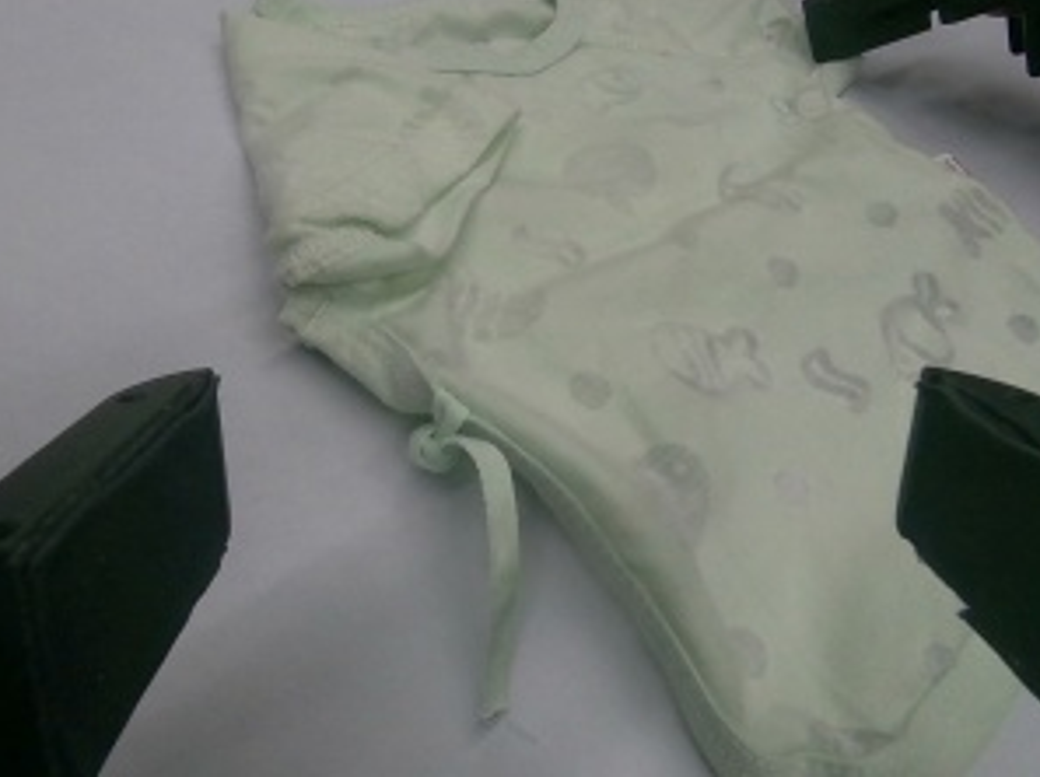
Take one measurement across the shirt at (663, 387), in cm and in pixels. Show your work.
Real size ≈ 24.9 cm
Edge pixels: (249, 5), (1008, 705)
Apparent size = √((1008 - 249)² + (705 - 5)²) = 1033 px
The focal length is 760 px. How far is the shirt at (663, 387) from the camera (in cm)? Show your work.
Depth = focal length × real size / apparent size = 760 × 24.9 / 1033 = 18.3 cm
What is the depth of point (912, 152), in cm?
22.1
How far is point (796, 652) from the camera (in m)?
0.13
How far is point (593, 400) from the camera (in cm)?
15.2
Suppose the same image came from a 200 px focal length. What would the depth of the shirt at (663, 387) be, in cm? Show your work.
Depth = focal length × real size / apparent size = 200 × 24.9 / 1033 = 4.8 cm
